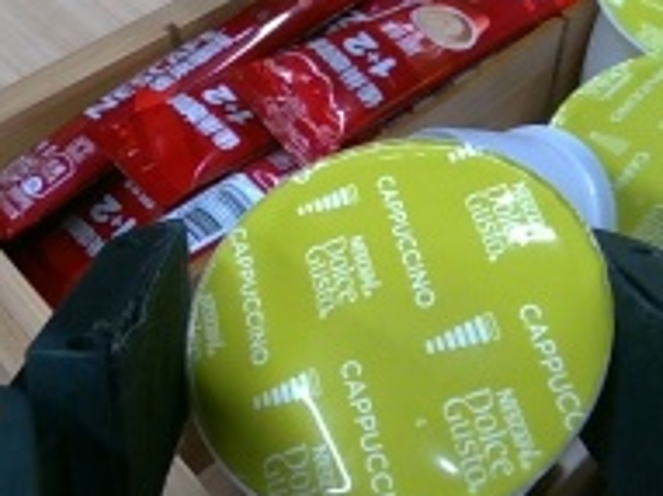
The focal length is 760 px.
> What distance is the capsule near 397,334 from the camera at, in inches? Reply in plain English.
The capsule near 397,334 is at a depth of 3.1 inches.
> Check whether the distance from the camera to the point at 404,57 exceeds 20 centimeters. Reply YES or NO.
NO
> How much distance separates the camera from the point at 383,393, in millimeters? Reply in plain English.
The distance from the camera to the point at 383,393 is 75 millimeters.
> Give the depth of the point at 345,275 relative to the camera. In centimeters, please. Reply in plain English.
The distance between the lens and the point at 345,275 is 8.4 centimeters.
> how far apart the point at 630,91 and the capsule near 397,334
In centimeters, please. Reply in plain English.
The real-world distance between the point at 630,91 and the capsule near 397,334 is approximately 11.0 centimeters.
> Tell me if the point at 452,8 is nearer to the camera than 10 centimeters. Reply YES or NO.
NO
